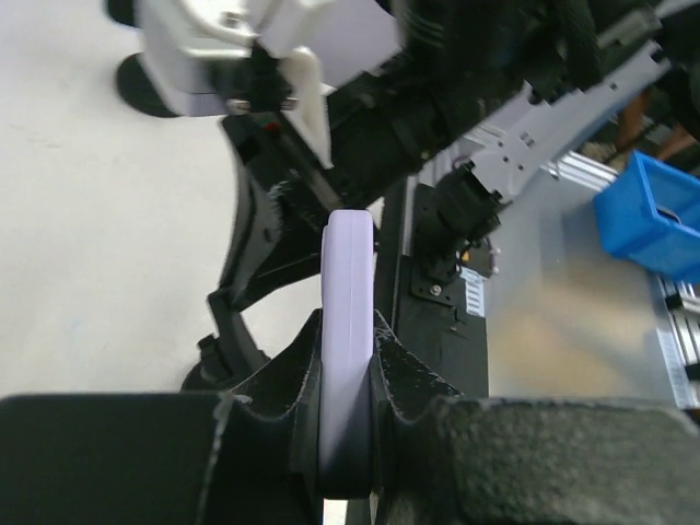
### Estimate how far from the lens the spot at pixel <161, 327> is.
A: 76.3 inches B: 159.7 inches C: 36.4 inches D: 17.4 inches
D: 17.4 inches

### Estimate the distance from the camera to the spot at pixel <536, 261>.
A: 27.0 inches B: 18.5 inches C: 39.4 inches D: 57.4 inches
A: 27.0 inches

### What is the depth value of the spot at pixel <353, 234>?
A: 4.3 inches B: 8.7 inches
A: 4.3 inches

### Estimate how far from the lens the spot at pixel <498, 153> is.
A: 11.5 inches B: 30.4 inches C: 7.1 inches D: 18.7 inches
D: 18.7 inches

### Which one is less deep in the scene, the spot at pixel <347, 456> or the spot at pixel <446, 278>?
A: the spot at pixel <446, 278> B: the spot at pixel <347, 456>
B: the spot at pixel <347, 456>

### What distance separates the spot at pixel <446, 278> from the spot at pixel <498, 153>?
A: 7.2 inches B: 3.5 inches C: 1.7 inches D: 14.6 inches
A: 7.2 inches

